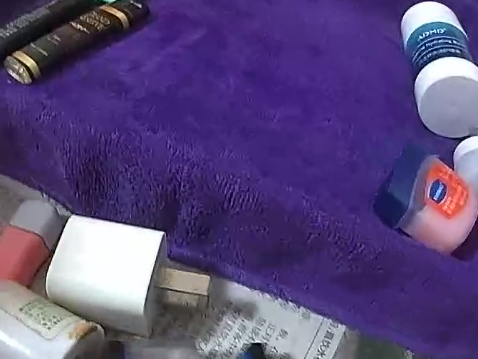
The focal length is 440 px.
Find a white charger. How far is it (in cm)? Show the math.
Position in the image: (107, 283)
Edges: (51, 259), (206, 297)
Size in the image = √((206 − 51)² + (297 − 259)²) = 160 px
Physical size ≈ 4.4 cm
Depth = focal length × physical size ÷ size in the image = 440 × 4.4 ÷ 160 = 12.1 cm
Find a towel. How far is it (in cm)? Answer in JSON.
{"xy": [249, 130], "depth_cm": 17.1}
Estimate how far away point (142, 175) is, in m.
0.124
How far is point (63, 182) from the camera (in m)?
0.143
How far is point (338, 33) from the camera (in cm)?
21.4
